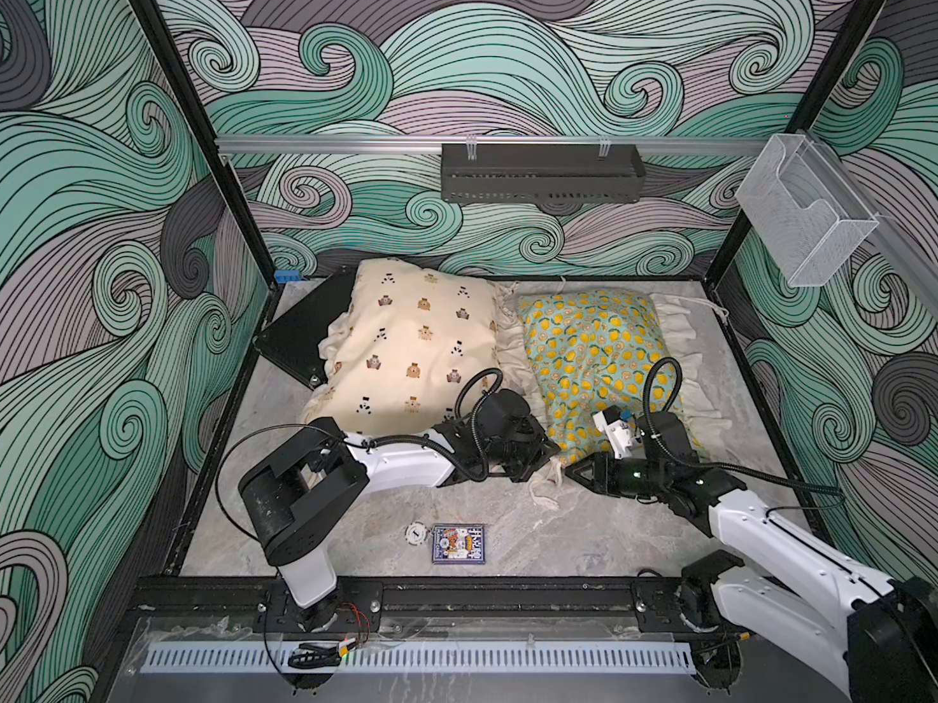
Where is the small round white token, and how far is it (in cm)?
(415, 533), 82.4 cm
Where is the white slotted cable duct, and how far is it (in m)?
(668, 657), 0.710 m
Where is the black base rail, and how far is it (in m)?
(361, 596), 0.755 m
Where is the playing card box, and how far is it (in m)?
(451, 543), 0.799 m
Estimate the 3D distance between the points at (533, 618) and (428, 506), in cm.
25.1
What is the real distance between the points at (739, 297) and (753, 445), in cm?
40.2
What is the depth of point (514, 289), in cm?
120.0
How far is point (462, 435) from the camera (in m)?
0.705
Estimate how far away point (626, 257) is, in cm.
123.9
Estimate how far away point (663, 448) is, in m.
0.652
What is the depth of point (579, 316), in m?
1.005
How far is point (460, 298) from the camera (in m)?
1.027
